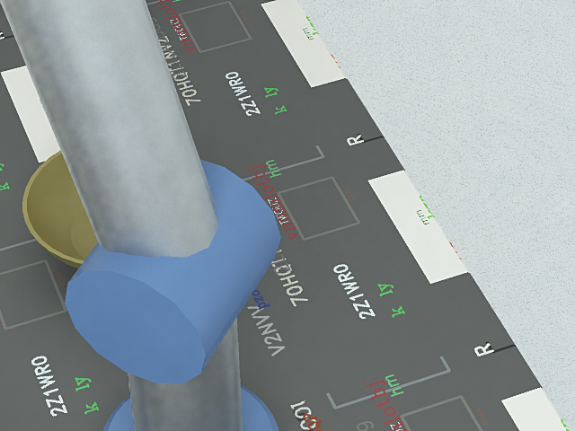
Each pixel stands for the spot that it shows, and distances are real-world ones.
Length of the straight line joining the point at column 375, row 360 and the point at column 207, row 8?

Approximately 0.376 meters.

Length of the straight line joining the point at column 214, row 406 and the point at column 101, row 311?

Approximately 0.106 meters.

Length of the straight line joining the point at column 425, row 105 and the point at column 275, row 427?

Approximately 1.672 meters.

How far into the scene is the point at column 425, row 105, counting from the camera?

Approximately 2.677 meters.

